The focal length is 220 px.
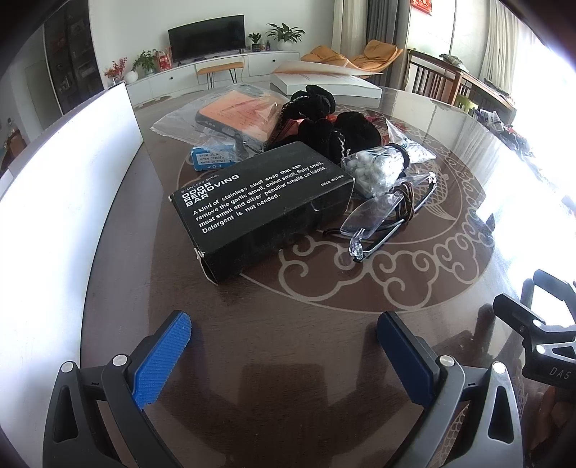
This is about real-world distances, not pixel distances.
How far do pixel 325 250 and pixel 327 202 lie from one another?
0.031 meters

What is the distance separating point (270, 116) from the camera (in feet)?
0.698

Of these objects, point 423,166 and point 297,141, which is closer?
point 297,141

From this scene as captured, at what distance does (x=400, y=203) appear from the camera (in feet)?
0.449

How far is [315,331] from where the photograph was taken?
0.113 metres

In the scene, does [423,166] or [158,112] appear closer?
[423,166]

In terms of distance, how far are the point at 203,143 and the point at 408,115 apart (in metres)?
0.377

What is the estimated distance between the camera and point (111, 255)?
0.141m

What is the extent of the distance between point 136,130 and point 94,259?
19.8 cm

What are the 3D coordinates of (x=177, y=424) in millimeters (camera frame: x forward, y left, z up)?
(81, 56, -93)

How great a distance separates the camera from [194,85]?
6.362ft

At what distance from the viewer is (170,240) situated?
0.148 m

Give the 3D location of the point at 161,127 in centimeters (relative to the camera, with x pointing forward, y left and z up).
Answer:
(14.1, 9.8, 9.9)

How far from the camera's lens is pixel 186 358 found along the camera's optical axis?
104mm

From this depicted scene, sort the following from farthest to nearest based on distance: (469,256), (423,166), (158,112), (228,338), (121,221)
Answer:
(158,112)
(423,166)
(121,221)
(469,256)
(228,338)

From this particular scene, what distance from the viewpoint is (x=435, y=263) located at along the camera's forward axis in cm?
13.5

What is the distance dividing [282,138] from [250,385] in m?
0.188

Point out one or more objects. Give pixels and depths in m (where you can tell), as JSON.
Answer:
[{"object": "white panel", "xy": [54, 202]}, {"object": "table", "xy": [288, 353], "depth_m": 0.107}, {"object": "black box", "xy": [265, 205], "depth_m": 0.117}, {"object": "small blue-labelled box", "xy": [212, 158], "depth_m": 0.183}, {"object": "orange book", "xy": [241, 115], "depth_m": 0.188}]
